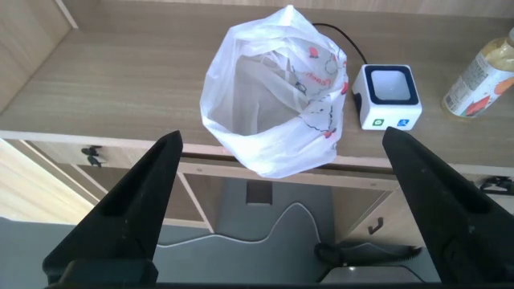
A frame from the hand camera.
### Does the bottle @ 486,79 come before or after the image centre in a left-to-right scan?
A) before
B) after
B)

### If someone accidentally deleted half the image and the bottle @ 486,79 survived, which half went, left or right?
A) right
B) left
B)

